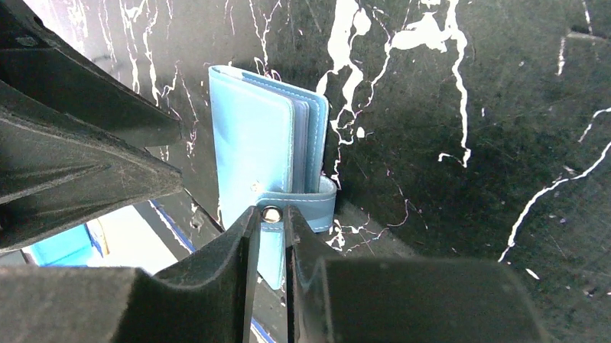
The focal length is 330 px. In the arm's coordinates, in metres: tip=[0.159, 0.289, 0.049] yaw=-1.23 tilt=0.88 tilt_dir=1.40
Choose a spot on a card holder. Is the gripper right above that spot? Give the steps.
Card holder: pixel (269, 115)
Where the gripper would land: (303, 194)
Offset right in the picture: about -0.009 m
Offset up in the picture: about 0.041 m
Picture right, in the arm's axes = (cos(yaw), sin(yaw)) = (cos(-1.23), sin(-1.23)) = (0.334, -0.942)
Picture up, in the arm's axes = (-sin(yaw), cos(yaw)) = (0.942, 0.334)
Move = offset right * picture right + offset up * picture up = -0.009 * (0.334, -0.942) + 0.041 * (0.942, 0.334) = (0.036, 0.022) m
Goal = tip + move = (0.159, 0.289) + (0.036, 0.022) = (0.195, 0.311) m
Length of the move = sqrt(0.036^2 + 0.022^2) = 0.042 m
Lined up (within 0.02 m)? 0.042 >= 0.02, so no
